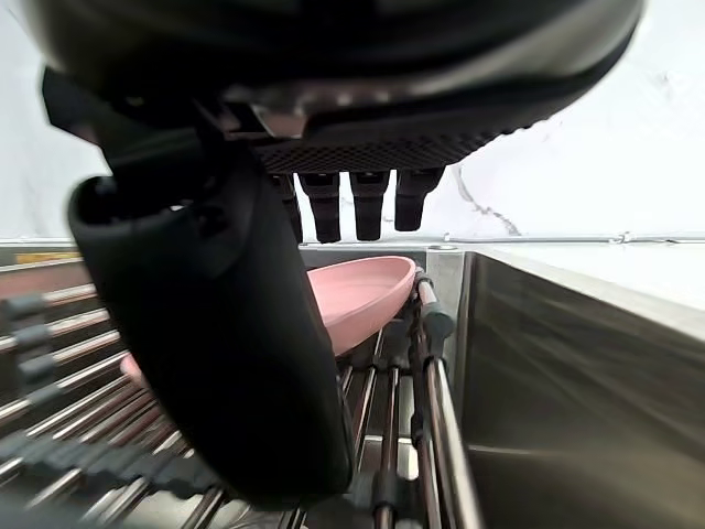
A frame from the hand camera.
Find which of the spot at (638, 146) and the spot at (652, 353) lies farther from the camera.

the spot at (638, 146)

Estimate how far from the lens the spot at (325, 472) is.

7.6 centimeters

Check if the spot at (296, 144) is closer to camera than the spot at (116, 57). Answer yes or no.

no

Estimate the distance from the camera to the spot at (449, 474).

6.9 centimeters

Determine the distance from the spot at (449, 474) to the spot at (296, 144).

7.4 centimeters

